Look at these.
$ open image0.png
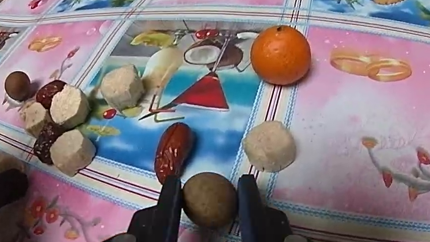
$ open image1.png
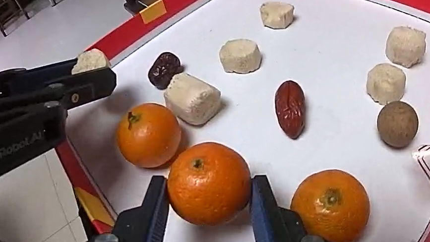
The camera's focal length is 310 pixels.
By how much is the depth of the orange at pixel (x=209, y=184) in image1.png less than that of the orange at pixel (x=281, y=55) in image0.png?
4.7 centimetres
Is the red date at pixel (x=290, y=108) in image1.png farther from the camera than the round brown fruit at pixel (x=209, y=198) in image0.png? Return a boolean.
true
